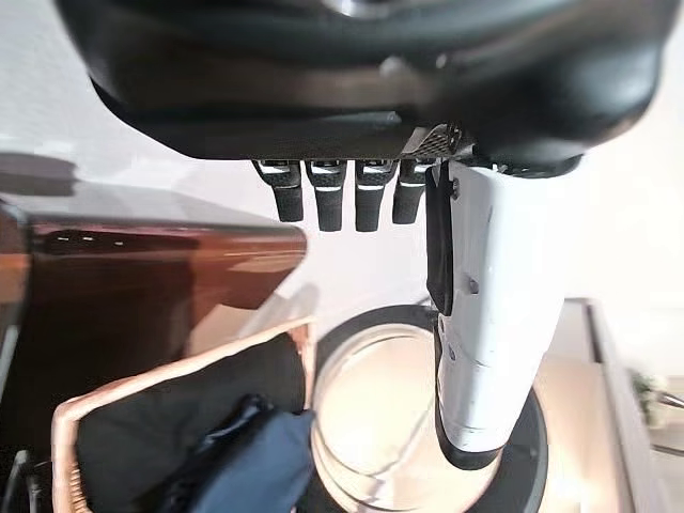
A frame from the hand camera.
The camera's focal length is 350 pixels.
(1) What distance separates the surface at (x=525, y=338) from the camera?
Solution: about 6.9 centimetres
(2) What distance separates the surface at (x=223, y=140) from the camera?
Solution: about 6.4 centimetres
(3) What distance separates the surface at (x=483, y=311) from the camera?
Solution: about 6.7 centimetres
(4) What distance separates the surface at (x=441, y=250) from the camera?
Solution: about 8.0 centimetres
(5) What distance separates the surface at (x=353, y=137) from the camera?
Solution: about 6.3 centimetres
(6) What distance separates the surface at (x=512, y=306) from the camera?
Solution: about 6.5 centimetres
(7) Tell me how far it is between the surface at (x=353, y=137) and the surface at (x=223, y=140).
Solution: about 2.4 centimetres
(8) The surface at (x=502, y=295): less than 8 centimetres from camera?
Solution: yes
